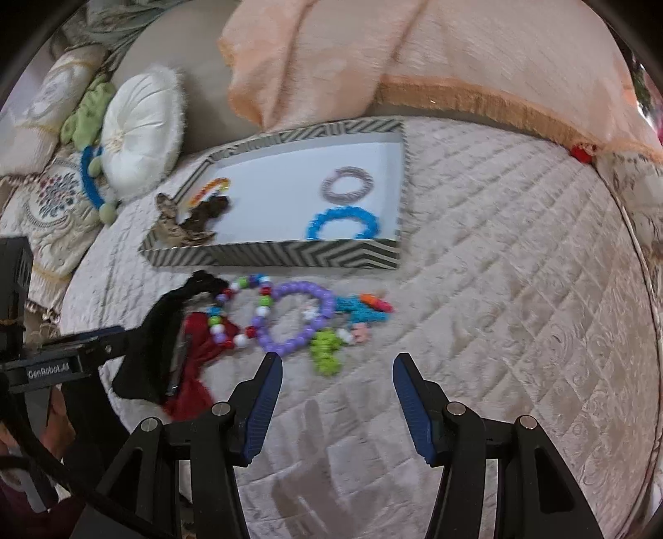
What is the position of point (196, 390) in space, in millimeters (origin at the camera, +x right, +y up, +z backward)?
(-106, -74, -168)

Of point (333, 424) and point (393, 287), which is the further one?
point (393, 287)

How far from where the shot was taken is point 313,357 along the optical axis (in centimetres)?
17.5

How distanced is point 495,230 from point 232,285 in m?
0.248

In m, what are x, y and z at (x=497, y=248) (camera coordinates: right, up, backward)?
(0.142, 0.040, -0.186)

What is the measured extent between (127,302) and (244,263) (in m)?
0.213

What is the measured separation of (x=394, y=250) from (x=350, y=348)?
2.97 inches

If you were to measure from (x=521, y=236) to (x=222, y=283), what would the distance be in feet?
0.931

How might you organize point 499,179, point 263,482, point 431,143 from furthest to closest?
1. point 431,143
2. point 499,179
3. point 263,482

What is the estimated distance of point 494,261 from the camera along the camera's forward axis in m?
0.181

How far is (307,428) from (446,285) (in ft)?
0.471

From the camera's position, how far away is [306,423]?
15.1 cm

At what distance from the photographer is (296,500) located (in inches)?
4.90

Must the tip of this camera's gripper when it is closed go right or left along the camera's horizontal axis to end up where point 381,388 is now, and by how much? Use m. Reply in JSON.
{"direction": "right", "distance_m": 0.030}

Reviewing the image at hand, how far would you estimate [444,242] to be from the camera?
203 millimetres

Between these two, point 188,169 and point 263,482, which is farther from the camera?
point 188,169

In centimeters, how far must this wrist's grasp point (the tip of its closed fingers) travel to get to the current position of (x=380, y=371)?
4.5

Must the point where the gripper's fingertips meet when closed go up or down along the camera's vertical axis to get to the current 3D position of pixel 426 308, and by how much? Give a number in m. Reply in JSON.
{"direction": "up", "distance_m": 0.026}

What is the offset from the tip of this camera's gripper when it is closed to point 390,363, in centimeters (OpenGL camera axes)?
(3.6, -0.9, -3.3)

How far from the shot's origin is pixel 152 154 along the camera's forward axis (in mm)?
418

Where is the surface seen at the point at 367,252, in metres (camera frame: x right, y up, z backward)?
(0.025, 0.031, -0.186)

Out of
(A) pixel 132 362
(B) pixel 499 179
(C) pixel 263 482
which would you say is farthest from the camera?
(B) pixel 499 179

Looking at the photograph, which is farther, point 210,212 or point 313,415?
point 210,212

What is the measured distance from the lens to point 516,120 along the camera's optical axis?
268 mm

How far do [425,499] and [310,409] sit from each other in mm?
96

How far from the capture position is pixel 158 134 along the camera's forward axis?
1.299 feet

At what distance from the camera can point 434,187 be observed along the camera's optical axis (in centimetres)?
24.1
